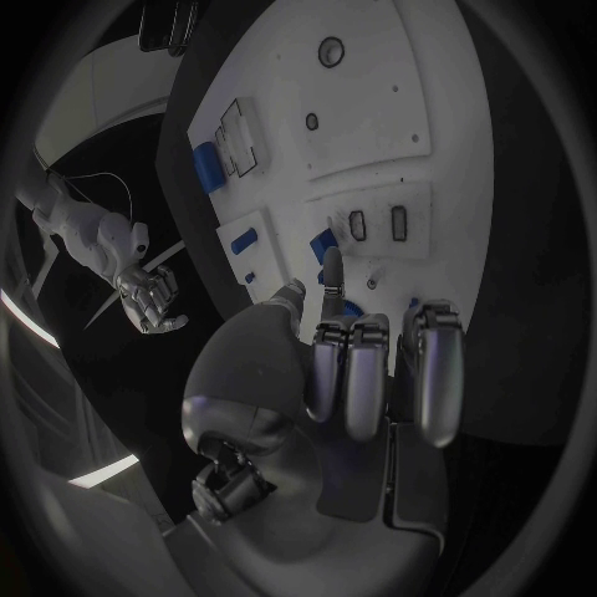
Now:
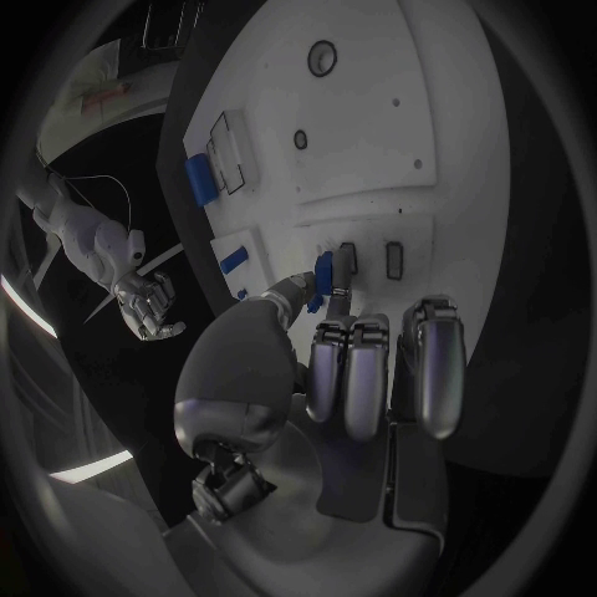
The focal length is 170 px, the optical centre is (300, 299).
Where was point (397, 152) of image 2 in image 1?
[397, 129]
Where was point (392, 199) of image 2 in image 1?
[394, 170]
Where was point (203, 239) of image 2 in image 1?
[206, 232]
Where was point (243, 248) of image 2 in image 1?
[252, 229]
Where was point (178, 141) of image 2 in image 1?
[182, 133]
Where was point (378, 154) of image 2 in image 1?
[382, 132]
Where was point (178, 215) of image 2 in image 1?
[179, 210]
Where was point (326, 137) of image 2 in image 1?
[335, 119]
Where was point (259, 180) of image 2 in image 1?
[269, 163]
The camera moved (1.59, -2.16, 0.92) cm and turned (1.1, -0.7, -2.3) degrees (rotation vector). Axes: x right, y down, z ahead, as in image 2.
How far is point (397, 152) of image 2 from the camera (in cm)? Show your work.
In image 1: (397, 129)
Lens distortion: too large to triangulate
Estimated depth ≈ 7.4 cm
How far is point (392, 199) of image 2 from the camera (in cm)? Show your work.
In image 1: (394, 170)
Lens distortion: too large to triangulate
Estimated depth ≈ 9.7 cm
